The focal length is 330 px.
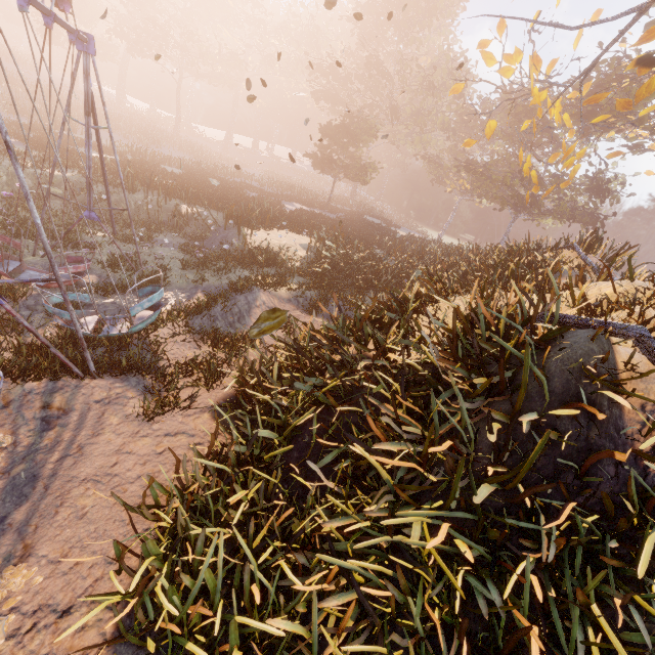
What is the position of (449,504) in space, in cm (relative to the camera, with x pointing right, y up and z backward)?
(122, -176, -326)

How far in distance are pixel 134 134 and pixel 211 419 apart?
50.8 m

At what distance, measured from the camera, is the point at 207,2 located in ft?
139

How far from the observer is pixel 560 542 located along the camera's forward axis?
2824 mm

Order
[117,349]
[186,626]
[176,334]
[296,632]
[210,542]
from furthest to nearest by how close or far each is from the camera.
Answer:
[176,334] → [117,349] → [210,542] → [296,632] → [186,626]

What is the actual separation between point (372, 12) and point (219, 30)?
2372 centimetres

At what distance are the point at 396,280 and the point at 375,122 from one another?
21.7 meters

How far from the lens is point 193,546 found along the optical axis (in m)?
4.22

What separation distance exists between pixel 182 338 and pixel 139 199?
39.5ft

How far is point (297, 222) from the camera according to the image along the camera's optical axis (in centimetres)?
2170

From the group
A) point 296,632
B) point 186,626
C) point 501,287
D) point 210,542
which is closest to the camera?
point 186,626

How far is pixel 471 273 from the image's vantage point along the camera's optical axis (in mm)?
14125

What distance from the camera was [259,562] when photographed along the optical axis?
387cm

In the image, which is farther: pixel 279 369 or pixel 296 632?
pixel 279 369

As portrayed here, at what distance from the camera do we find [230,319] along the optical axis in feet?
34.1

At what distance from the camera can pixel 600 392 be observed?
10.9 feet

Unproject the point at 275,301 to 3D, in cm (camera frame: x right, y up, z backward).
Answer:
(-199, 100, -1259)

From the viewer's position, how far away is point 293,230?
65.4 feet

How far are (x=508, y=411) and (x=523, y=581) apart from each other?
1.67 meters

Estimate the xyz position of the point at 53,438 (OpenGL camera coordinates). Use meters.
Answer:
(-4.63, -1.88, -5.54)

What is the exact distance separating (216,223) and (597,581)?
1841 centimetres

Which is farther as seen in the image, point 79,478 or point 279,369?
point 279,369
